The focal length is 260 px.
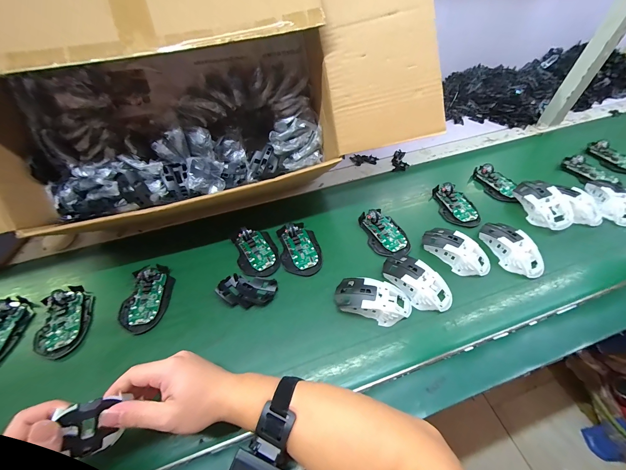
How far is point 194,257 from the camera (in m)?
0.514

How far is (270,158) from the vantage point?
54.0 cm

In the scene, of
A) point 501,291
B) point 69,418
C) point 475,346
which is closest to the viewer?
point 69,418

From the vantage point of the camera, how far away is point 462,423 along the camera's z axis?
91.2 cm

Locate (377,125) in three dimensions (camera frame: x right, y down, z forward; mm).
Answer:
(104, -178, 429)

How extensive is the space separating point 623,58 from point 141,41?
1314 millimetres

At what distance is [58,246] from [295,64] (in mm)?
599

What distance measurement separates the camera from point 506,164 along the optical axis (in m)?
0.637

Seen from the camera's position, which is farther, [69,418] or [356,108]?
[356,108]

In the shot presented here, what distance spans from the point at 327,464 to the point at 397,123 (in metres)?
0.456

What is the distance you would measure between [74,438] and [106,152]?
1.439ft

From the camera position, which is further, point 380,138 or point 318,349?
point 380,138

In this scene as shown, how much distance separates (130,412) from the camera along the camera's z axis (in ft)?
0.892

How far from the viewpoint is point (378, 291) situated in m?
0.404

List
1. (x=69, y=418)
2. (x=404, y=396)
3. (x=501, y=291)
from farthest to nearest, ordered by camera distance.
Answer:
1. (x=501, y=291)
2. (x=404, y=396)
3. (x=69, y=418)

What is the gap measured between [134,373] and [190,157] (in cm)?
34.5

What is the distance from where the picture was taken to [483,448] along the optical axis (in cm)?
87.9

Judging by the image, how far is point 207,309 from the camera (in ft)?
1.434

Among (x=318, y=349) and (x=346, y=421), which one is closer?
(x=346, y=421)

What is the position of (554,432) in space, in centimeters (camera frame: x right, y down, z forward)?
(79.9, 65.3, 87.4)

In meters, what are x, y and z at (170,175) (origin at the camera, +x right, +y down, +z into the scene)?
(-0.253, -0.106, 0.471)

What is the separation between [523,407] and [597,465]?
213 millimetres

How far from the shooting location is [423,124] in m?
0.424
